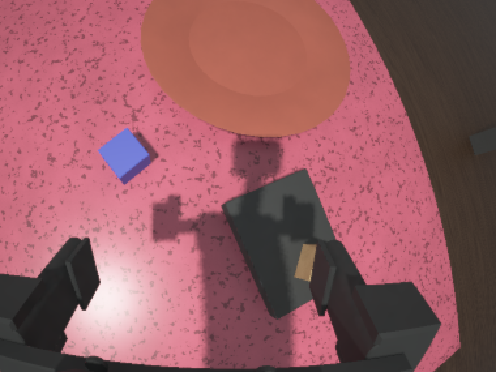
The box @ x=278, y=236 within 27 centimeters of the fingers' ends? Yes
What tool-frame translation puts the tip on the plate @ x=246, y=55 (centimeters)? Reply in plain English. 2.6 centimeters to the right, 8.6 centimeters up and 24.2 centimeters forward in the hand's frame.
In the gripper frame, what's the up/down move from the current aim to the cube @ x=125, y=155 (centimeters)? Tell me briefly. Approximately 0.5 centimeters up.
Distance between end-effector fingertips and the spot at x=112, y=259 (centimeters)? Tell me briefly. It's 17.0 centimeters.
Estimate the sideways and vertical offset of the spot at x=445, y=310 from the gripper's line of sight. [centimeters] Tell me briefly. Translate 29.7 centimeters to the right and 19.5 centimeters down.
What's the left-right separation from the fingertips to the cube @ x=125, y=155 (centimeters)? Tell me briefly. Looks like 7.2 centimeters to the left.
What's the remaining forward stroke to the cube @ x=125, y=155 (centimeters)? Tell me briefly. The cube @ x=125, y=155 is 13.8 centimeters ahead.
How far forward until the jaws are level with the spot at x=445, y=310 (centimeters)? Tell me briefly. 15.1 centimeters along the approach axis.
